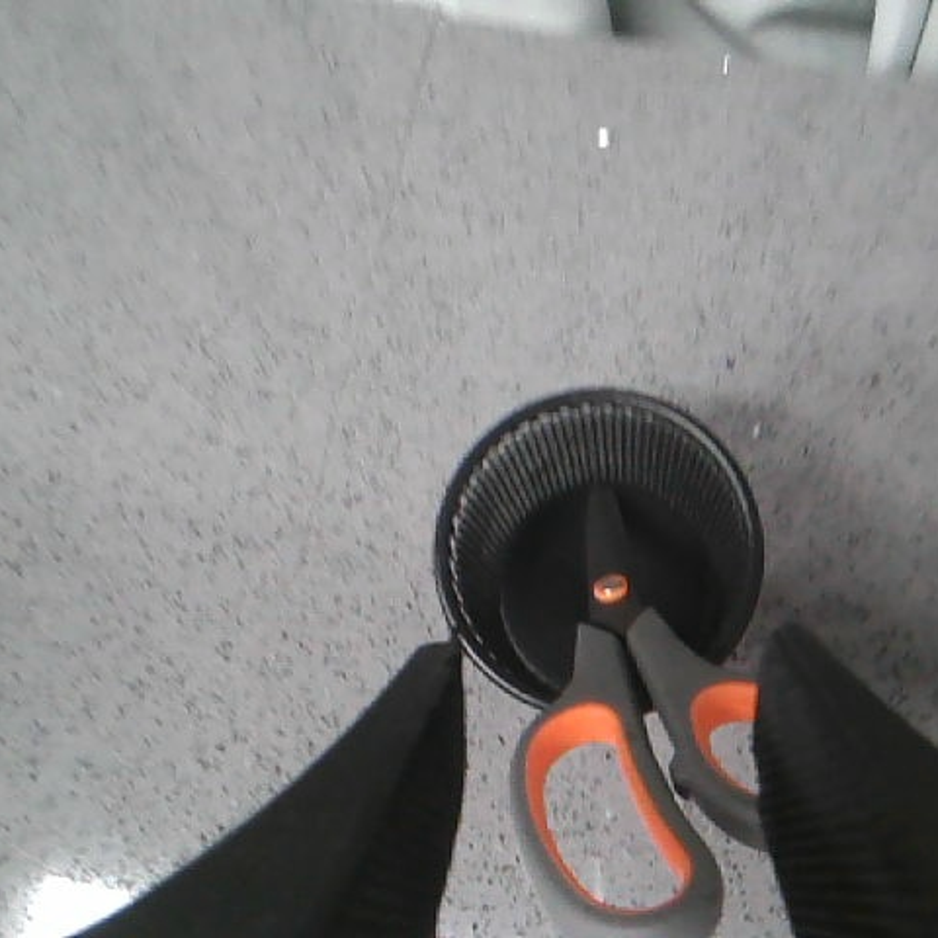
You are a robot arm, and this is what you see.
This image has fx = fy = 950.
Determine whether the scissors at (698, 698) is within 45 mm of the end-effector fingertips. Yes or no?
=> no
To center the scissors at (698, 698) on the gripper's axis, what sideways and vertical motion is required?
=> 21 mm right, 62 mm down
